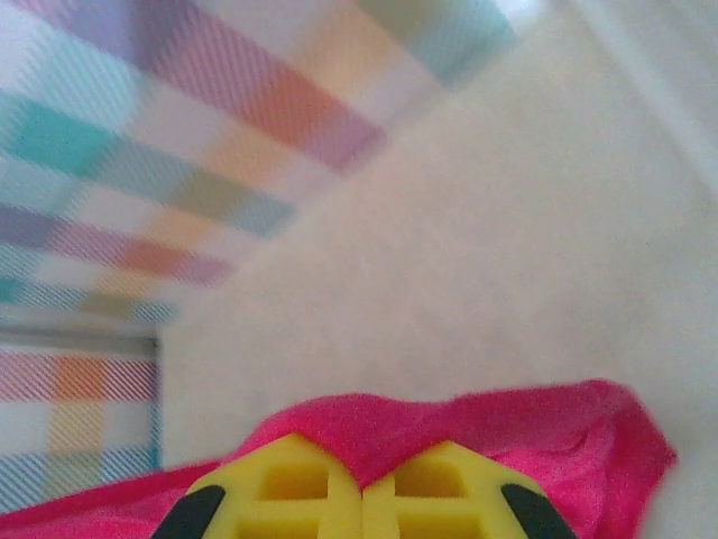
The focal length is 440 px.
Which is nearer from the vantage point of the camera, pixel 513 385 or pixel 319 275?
pixel 513 385

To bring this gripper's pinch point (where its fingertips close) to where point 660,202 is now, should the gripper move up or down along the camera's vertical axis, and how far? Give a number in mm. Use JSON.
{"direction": "up", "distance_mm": 88}

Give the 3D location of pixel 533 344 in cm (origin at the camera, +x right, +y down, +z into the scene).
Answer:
(15.5, 6.3, 37.9)

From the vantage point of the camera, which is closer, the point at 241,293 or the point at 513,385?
the point at 513,385

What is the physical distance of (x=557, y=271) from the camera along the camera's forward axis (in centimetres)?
37.8

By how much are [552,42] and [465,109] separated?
10.2cm

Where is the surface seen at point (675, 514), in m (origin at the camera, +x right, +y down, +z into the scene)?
(0.214, 0.162, 0.291)

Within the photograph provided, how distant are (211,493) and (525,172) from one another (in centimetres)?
42.0

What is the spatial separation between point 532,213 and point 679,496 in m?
0.238

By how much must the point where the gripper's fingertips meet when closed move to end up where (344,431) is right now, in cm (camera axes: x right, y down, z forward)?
(-0.3, -0.6, -1.2)

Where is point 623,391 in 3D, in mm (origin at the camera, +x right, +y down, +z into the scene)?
(197, 88, 319)

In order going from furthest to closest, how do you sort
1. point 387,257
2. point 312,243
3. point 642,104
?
point 312,243 → point 387,257 → point 642,104

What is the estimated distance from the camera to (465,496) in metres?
0.062

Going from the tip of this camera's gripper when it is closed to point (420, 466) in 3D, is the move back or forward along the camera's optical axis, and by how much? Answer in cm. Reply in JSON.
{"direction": "back", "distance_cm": 2.2}

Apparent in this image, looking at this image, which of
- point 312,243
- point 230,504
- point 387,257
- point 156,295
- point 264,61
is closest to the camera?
point 230,504

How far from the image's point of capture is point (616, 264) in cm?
34.8

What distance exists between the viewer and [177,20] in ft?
1.241

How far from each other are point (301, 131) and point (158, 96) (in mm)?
155

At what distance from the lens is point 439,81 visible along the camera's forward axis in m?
0.491

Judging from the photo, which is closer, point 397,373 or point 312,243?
point 397,373

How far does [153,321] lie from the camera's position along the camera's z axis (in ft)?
2.840

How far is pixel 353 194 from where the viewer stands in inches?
22.72

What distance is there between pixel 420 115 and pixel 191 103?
25.8 centimetres

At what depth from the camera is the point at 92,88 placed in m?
0.417

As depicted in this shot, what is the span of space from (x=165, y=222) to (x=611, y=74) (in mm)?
551

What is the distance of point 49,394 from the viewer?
771mm

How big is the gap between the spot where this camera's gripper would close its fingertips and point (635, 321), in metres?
0.318
